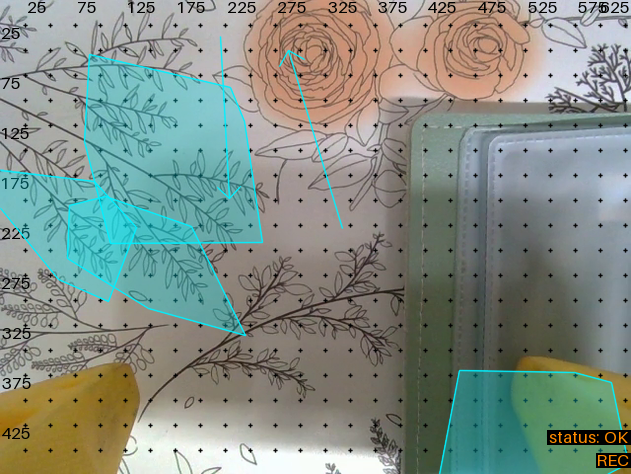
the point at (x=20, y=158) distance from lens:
112 millimeters
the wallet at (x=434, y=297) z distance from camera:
93 millimeters
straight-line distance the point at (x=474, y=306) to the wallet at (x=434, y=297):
10 millimeters
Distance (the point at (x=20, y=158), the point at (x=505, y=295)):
140 millimeters
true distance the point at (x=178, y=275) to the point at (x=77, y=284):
31 millimeters
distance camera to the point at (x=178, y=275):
109 millimeters
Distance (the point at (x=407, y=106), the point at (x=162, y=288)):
85 millimeters
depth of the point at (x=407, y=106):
102 millimeters
